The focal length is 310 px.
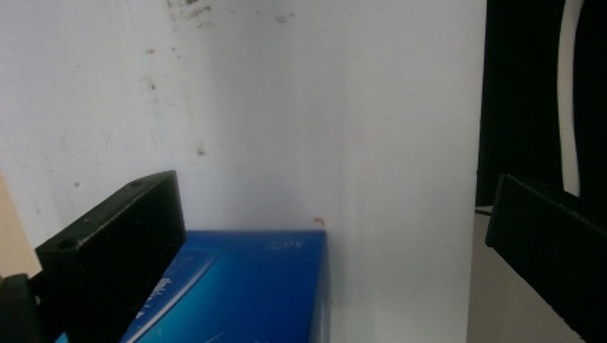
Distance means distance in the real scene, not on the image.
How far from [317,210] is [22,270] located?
39.5 cm

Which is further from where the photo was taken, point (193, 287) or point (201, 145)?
point (201, 145)

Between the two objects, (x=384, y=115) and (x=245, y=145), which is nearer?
(x=384, y=115)

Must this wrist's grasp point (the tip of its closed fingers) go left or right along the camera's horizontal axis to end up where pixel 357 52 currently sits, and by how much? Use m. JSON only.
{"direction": "right", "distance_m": 0.035}

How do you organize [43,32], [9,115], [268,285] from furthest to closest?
[9,115] → [43,32] → [268,285]

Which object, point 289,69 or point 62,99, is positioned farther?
point 62,99

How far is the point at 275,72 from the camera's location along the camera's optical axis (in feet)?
0.907

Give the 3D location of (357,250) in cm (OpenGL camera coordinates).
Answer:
(5.4, -8.1, -31.7)

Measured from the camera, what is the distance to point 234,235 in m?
0.318

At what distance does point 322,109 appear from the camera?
0.280 m

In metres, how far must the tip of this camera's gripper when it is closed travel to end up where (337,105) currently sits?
0.178

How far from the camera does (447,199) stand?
28.8cm

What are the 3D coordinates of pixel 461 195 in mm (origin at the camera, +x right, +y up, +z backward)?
(145, -21, -285)

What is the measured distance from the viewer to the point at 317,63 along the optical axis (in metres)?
0.269

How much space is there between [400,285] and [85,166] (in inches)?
14.08

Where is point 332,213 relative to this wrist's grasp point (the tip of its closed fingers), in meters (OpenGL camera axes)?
(0.019, -0.034, -0.195)

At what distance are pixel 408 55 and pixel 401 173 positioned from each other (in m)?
0.103

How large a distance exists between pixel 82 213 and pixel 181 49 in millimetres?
224

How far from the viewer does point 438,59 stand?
25.5 cm

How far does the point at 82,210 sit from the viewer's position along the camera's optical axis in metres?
0.351

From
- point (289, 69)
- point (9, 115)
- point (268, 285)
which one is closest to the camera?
point (268, 285)

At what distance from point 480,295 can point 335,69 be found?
27.7cm

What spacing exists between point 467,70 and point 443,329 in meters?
0.264

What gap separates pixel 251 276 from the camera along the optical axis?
0.804 feet

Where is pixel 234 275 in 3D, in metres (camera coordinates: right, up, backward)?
(-0.056, -0.082, -0.248)

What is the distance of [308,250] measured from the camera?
0.279 m

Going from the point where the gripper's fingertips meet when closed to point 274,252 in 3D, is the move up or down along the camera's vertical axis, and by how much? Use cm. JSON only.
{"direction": "down", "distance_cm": 6.5}
